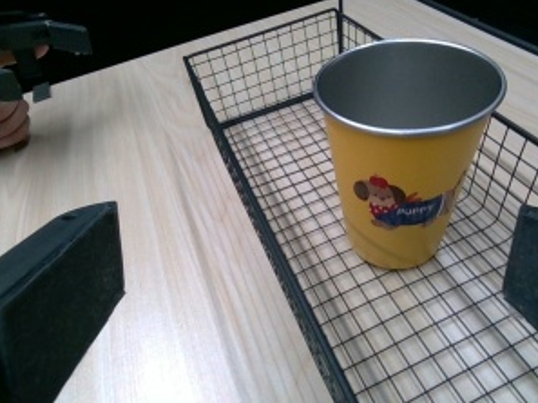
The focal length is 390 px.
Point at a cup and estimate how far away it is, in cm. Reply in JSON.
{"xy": [406, 176], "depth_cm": 17.5}
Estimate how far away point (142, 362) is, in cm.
22.5
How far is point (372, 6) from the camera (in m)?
0.53
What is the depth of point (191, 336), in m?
0.23
